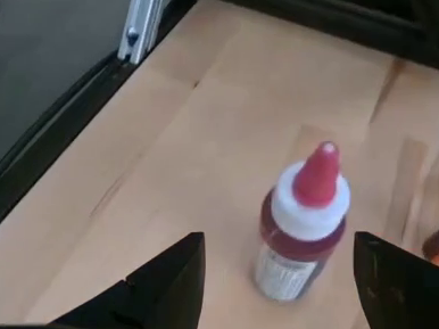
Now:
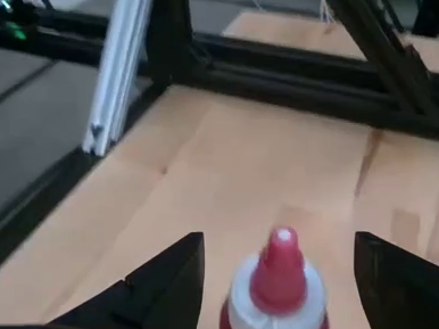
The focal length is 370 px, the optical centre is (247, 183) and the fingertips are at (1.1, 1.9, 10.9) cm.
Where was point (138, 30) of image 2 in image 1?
out of view
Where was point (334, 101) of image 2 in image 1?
[362, 27]
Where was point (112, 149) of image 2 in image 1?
[145, 59]
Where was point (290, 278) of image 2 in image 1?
[326, 181]
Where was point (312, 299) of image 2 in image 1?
[338, 202]
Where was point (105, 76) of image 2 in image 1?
out of view
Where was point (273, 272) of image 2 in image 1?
[314, 174]
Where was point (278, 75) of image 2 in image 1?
out of view
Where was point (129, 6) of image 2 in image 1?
out of view
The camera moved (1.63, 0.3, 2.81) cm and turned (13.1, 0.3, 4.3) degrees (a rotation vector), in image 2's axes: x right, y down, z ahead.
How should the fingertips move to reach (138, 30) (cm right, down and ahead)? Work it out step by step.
In image 1: out of view, so can't triangulate
Depth ≈ 29.3 cm
Right of the camera = (x - centre x) × depth / focal length = (138 - 247) × 29.3 / 370 = -8.6 cm
Down from the camera = (y - centre y) × depth / focal length = (30 - 183) × 29.3 / 370 = -12.1 cm
From the fingertips = (right, down, depth) - fingertips = (-8.6, -12.1, 29.3) - (1.1, 1.9, 10.9) = (-9.7, -14.0, 18.4) cm
Between the fingers? no
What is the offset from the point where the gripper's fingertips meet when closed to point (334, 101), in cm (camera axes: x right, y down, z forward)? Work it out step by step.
In image 1: (362, 27)
Lens distortion: small, but there's too little parallax to triangulate reliably
Depth ≈ 31.8 cm
Right of the camera = (x - centre x) × depth / focal length = (334 - 247) × 31.8 / 370 = 7.5 cm
Down from the camera = (y - centre y) × depth / focal length = (101 - 183) × 31.8 / 370 = -7.0 cm
From the fingertips = (right, down, depth) - fingertips = (7.5, -7.0, 31.8) - (1.1, 1.9, 10.9) = (6.4, -8.9, 20.9) cm
Between the fingers? no
